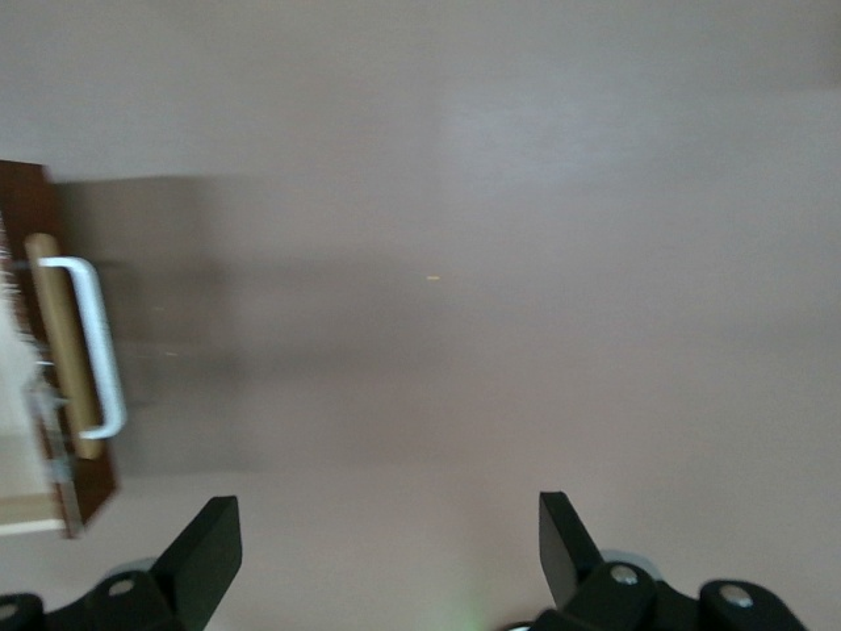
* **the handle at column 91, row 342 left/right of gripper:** left
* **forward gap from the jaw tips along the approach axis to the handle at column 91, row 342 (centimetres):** 32
